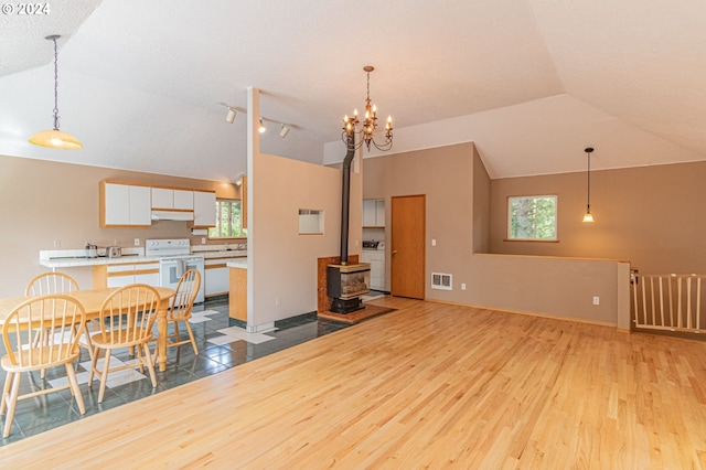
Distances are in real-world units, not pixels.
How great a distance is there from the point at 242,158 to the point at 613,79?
6.10 metres

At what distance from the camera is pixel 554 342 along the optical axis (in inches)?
177

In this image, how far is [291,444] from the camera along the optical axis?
2.33 metres

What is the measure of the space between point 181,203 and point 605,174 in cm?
776

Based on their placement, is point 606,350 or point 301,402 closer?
point 301,402

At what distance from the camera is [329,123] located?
6.35m

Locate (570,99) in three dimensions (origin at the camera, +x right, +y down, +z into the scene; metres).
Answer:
(3.14, -1.95, 5.11)

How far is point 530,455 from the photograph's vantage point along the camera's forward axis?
2.24m

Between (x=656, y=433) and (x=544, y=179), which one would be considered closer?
(x=656, y=433)

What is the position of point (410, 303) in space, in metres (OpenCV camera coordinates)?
(1.09, 1.30, 6.69)

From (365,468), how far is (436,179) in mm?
5579

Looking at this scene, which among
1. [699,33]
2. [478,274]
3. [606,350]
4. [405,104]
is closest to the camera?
[699,33]

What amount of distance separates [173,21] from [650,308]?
781 centimetres

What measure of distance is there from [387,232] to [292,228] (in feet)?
8.86

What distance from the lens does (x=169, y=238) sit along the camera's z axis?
22.2 ft

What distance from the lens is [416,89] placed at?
188 inches

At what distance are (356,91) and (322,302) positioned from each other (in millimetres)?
3325

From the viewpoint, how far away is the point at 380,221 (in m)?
8.09

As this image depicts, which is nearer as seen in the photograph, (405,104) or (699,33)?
(699,33)

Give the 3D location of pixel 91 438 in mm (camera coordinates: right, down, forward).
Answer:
(-1751, 1360, 2365)

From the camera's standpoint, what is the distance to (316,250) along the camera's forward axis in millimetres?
5777

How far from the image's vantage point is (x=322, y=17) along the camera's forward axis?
122 inches

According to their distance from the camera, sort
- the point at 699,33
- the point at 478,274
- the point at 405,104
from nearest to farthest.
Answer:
the point at 699,33 → the point at 405,104 → the point at 478,274
